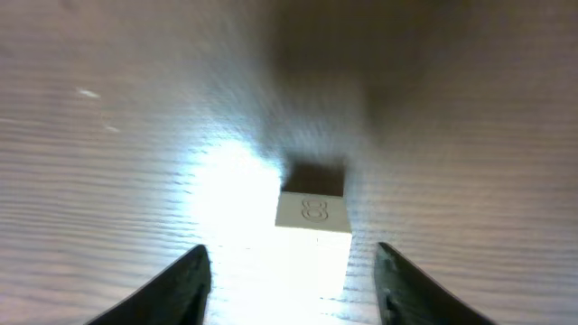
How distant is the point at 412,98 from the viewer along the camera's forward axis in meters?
0.121

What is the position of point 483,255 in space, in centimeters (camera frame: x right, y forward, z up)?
(9.8, 14.4, -4.7)

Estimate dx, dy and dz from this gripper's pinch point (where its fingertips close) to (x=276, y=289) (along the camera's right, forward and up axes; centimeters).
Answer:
(-0.5, 6.2, -3.4)

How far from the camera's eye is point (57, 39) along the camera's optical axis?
120 millimetres

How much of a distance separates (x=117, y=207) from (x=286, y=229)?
0.092 metres

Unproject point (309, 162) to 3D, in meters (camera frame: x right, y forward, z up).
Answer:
(0.010, 0.133, -0.001)

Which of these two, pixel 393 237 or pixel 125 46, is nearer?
pixel 125 46

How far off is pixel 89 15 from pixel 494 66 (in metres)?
0.163

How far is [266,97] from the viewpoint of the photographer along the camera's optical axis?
124mm

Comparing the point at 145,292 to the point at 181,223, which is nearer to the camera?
the point at 145,292

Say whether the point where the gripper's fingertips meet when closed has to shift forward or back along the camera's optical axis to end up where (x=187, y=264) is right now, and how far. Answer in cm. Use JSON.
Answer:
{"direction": "back", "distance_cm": 1.8}

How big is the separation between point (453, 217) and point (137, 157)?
0.151m

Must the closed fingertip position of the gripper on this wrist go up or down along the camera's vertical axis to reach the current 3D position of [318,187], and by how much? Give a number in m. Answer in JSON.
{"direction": "up", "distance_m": 0.023}

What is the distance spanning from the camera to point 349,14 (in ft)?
0.368

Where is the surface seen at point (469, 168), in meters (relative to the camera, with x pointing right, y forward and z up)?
(0.082, 0.130, -0.003)

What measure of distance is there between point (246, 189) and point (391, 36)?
90 millimetres

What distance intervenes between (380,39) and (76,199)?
6.32 inches

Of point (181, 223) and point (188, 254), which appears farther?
point (181, 223)

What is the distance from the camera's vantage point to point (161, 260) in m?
0.155

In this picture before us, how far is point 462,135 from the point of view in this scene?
0.125 m

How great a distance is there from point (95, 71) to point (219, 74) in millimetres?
54

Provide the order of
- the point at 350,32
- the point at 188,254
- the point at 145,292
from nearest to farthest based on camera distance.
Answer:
the point at 145,292, the point at 188,254, the point at 350,32

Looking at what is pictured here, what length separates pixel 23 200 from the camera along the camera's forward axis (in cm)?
14.7

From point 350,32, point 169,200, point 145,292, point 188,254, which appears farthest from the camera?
point 169,200

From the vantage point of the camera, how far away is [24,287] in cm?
16.6

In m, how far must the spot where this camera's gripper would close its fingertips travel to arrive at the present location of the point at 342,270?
0.032

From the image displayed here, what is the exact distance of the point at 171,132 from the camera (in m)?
0.131
